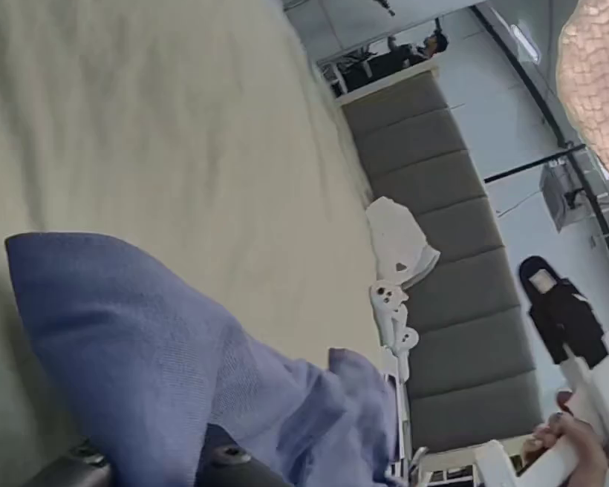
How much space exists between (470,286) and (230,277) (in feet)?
3.219

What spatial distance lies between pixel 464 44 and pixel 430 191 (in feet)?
26.687

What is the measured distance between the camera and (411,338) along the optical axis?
39.78 inches

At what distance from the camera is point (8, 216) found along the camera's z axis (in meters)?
0.110

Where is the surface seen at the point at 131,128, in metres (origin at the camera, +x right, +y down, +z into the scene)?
(-0.085, -0.060, 0.195)

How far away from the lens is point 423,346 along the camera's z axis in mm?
1081

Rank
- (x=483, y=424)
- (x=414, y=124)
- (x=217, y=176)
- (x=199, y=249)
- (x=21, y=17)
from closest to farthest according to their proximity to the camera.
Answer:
(x=21, y=17), (x=199, y=249), (x=217, y=176), (x=483, y=424), (x=414, y=124)

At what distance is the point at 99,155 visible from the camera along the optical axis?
0.541 ft

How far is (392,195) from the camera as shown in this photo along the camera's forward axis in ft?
4.103

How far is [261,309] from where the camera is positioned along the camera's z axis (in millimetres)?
295

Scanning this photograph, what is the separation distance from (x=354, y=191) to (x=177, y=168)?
0.783 metres

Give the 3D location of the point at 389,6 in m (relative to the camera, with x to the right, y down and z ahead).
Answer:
(0.680, -1.577, 2.613)

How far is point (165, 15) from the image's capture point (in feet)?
0.922

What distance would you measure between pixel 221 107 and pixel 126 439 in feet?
0.982

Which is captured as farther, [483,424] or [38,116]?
[483,424]

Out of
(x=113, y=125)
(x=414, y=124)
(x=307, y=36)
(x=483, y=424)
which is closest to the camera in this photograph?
(x=113, y=125)

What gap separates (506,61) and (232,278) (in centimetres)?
885.2

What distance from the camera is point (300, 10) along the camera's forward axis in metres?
3.293

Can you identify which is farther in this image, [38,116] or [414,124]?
[414,124]

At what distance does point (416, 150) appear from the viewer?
4.167 feet

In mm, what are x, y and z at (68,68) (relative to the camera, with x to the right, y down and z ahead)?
(-101, -81, 157)

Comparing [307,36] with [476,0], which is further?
[307,36]

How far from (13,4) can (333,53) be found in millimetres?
3055
